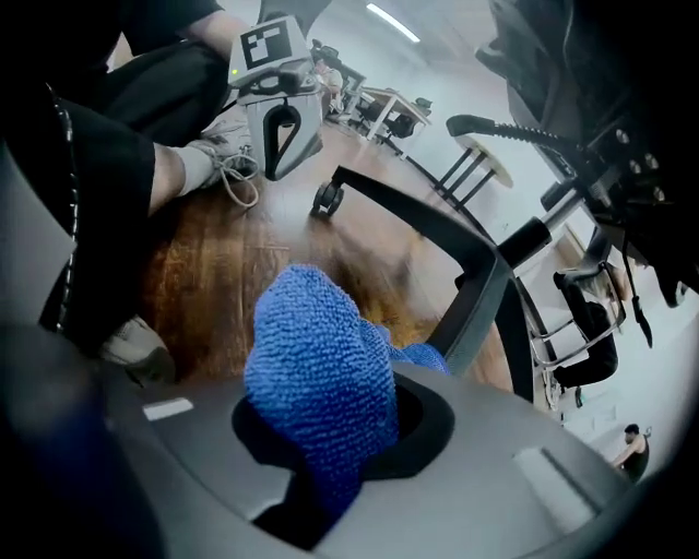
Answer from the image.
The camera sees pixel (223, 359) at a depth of 12.3 cm.
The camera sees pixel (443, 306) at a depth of 35.5 cm.
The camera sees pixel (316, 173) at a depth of 44.5 cm.
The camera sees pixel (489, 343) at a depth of 37.4 cm.
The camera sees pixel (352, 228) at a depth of 35.0 cm.
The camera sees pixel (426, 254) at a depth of 46.4 cm.
